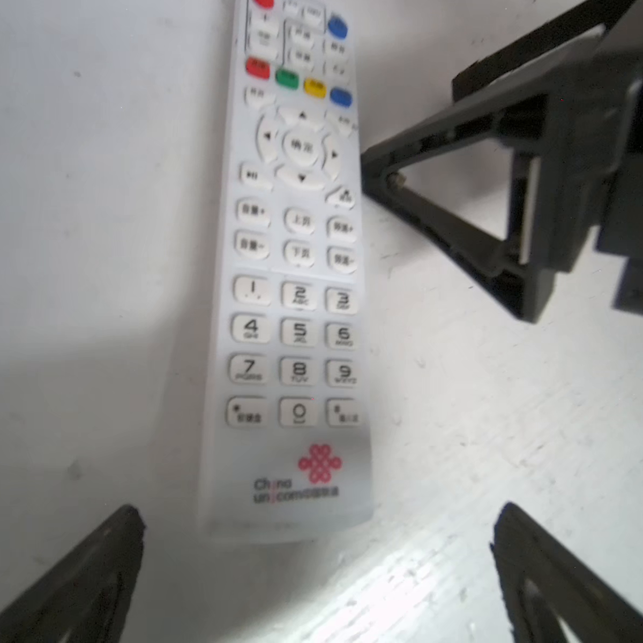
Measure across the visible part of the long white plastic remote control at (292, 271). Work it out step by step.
Actual size ≈ 4.8 cm
Edges: (216, 271), (363, 271)
Size in the image = 363 - 216 = 147 px
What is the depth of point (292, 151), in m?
0.122
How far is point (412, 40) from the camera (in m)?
0.183
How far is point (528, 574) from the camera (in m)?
0.078
